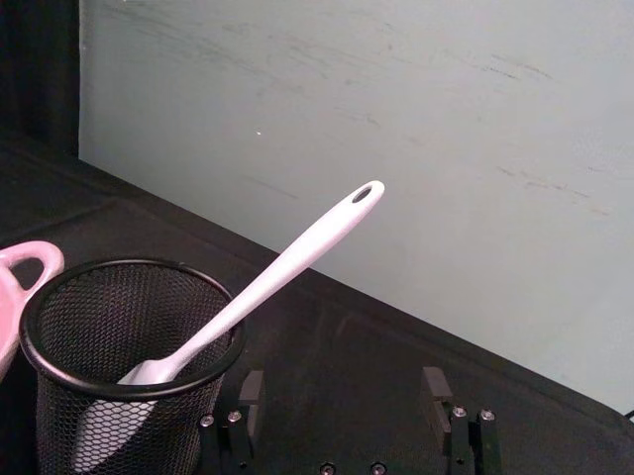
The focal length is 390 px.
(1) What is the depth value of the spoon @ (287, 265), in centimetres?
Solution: Roughly 18 centimetres.
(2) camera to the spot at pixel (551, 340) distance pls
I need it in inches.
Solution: It's roughly 27 inches from the lens.
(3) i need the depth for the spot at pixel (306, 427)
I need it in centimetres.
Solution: The spot at pixel (306, 427) sits about 27 centimetres away.
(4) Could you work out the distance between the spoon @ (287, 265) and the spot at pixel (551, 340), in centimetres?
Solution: Straight line: 70 centimetres.
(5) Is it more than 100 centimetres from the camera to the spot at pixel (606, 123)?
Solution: nope
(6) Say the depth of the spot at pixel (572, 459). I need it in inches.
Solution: That's 13 inches.
